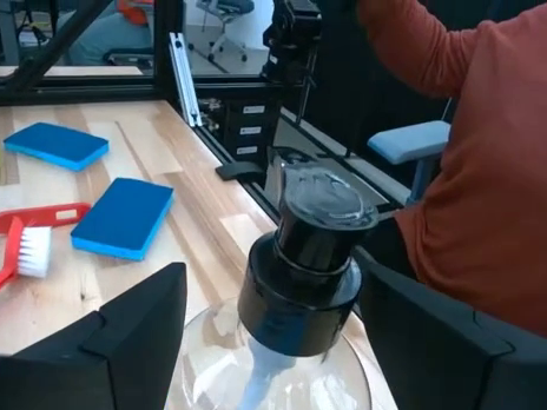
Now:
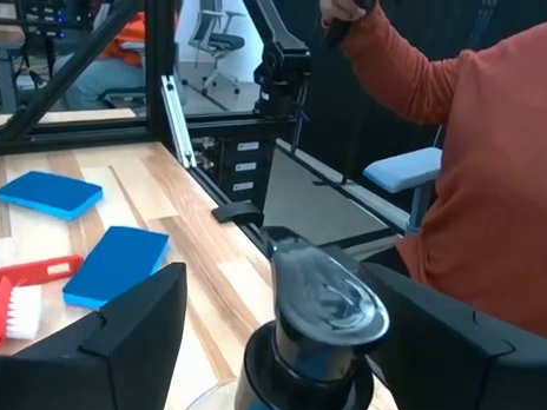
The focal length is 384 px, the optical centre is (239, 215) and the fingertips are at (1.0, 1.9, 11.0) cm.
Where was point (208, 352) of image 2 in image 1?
[207, 296]
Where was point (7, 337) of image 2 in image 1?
[19, 273]
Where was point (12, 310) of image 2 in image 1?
[24, 247]
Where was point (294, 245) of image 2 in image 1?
[301, 164]
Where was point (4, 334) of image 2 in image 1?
[16, 270]
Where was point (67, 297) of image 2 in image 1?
[75, 241]
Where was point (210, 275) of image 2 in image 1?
[212, 227]
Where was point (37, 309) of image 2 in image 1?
[46, 250]
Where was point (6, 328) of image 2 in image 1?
[18, 264]
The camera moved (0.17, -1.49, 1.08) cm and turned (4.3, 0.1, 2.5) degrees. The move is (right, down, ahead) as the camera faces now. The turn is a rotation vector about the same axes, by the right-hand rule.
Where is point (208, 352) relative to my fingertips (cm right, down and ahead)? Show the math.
Same point in image 1: (207, 296)
Lens distortion: small
With the camera's turn undone = (207, 296) rotated by (-4.3, -0.1, -2.5) degrees = (210, 328)
Disparity in y = 328 - 352 = -24 px
Pixels from centre = 328 - 215 = 113 px
Depth = (focal length · move down - pixels from centre · move ahead) / disparity = (384 · (-1.49) - 113 · 1.08) / (-24) = (-572.16 - 122.04) / (-24) = -694.2 / (-24) = 28.9 cm
Right of the camera = (x - centre x) · depth / focal length = (208 - 239) · 28.9 / 384 = -2.3 cm
Down from the camera = (y - centre y) · depth / focal length = (352 - 215) · 28.9 / 384 = 10.3 cm
From the fingertips = (right, down, depth) - fingertips = (-2.3, 10.3, 28.9) - (1.0, 1.9, 11.0) = (-3.3, 8.4, 17.9) cm
Is that point where the fingertips would close? no
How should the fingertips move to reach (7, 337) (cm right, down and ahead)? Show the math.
Same point in image 1: (19, 273)
Lens distortion: small
With the camera's turn undone = (19, 273) rotated by (-4.3, -0.1, -2.5) degrees = (18, 313)
Disparity in y = 313 - 337 = -24 px
Pixels from centre = 313 - 215 = 98 px
Depth = (focal length · move down - pixels from centre · move ahead) / disparity = (384 · (-1.49) - 98 · 1.08) / (-24) = (-572.16 - 105.84) / (-24) = -678 / (-24) = 28.2 cm
Right of the camera ≈ -17.3 cm
Down from the camera ≈ 9.1 cm
From the fingertips = (right, down, depth) - fingertips = (-17.3, 9.1, 28.2) - (1.0, 1.9, 11.0) = (-18.3, 7.2, 17.2) cm
Is that point where the fingertips would close? no
